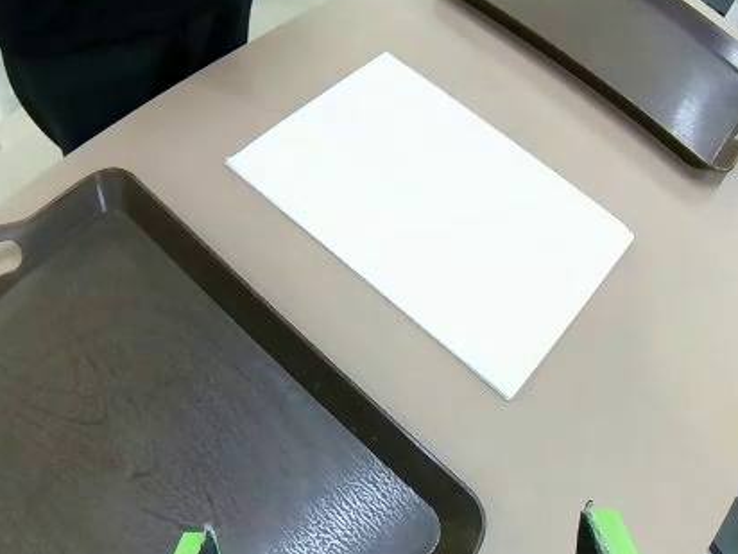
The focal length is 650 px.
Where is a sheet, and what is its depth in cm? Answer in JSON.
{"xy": [430, 219], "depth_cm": 52.3}
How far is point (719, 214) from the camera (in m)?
0.608
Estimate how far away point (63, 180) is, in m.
0.476
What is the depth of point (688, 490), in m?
0.466
